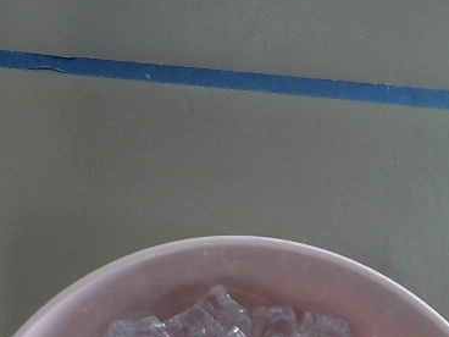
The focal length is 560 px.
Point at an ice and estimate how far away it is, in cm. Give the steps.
Location: (270, 322)
Endpoints: (251, 326), (295, 326)
Apparent size = 295 − 251 = 44 px
Real size ≈ 1.9 cm
Distance = focal length × real size / apparent size = 560 × 1.9 / 44 = 24.2 cm
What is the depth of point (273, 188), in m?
0.298
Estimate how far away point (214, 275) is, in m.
0.232
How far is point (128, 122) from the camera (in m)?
0.307
